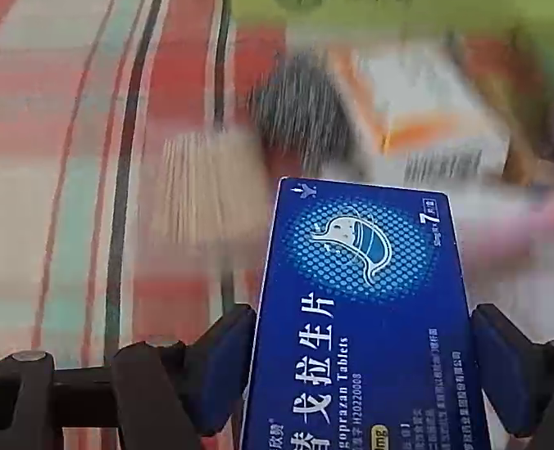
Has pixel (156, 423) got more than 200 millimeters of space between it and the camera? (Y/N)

N

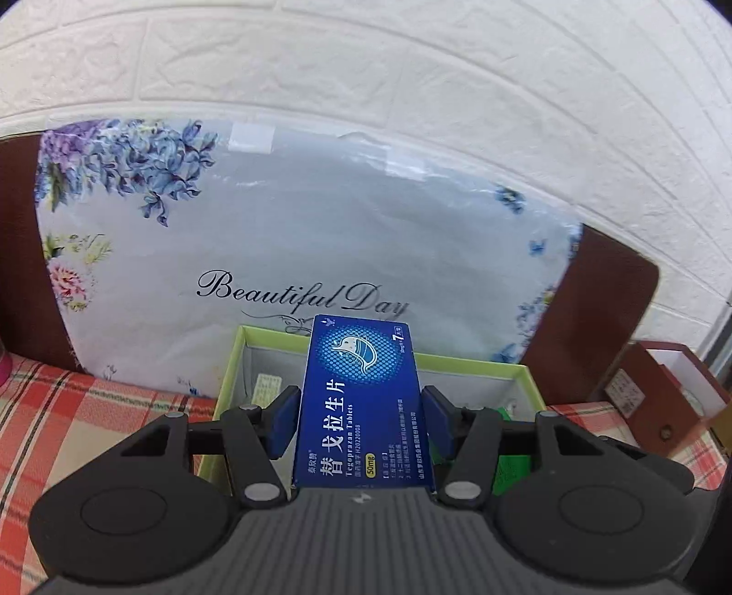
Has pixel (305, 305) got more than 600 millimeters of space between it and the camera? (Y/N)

N

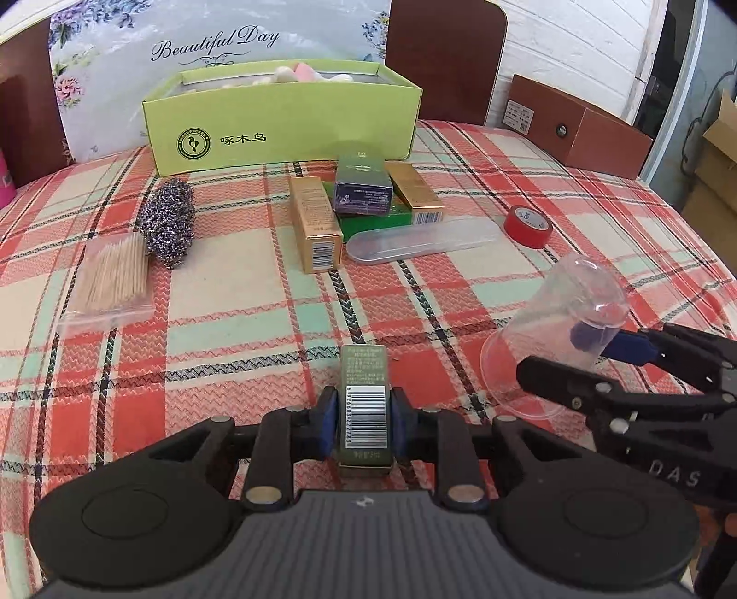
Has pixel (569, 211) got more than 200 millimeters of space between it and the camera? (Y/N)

Y

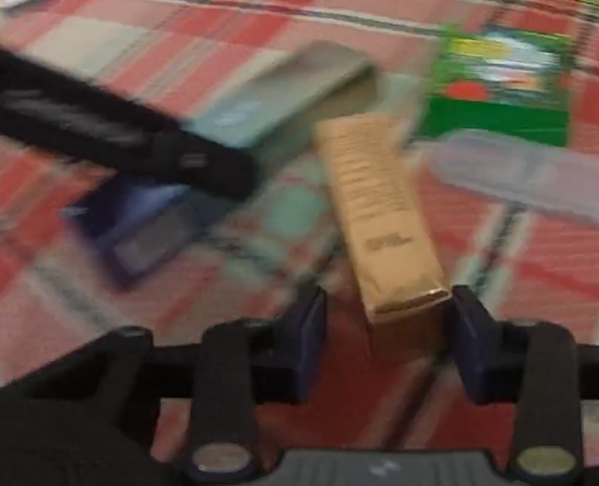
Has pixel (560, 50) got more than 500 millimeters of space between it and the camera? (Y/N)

N

